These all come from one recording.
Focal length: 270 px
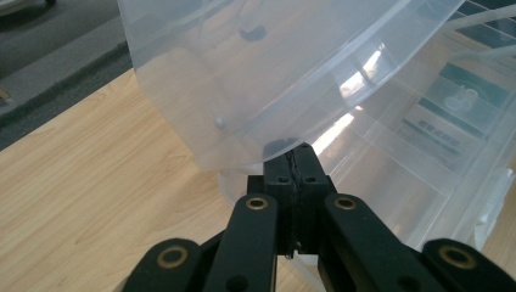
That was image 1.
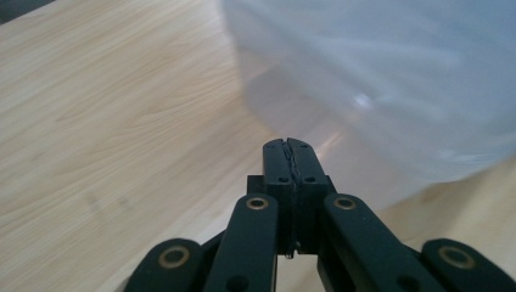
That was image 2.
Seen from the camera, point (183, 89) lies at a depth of 27 centimeters.
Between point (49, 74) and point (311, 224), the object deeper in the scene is point (49, 74).
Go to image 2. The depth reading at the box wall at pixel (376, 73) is 28 centimeters.
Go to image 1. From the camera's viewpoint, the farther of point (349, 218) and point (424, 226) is point (424, 226).
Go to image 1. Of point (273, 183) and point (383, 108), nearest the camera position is point (273, 183).
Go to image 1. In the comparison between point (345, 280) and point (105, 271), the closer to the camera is point (345, 280).
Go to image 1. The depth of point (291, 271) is 28 centimeters.
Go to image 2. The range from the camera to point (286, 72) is 28 centimeters.
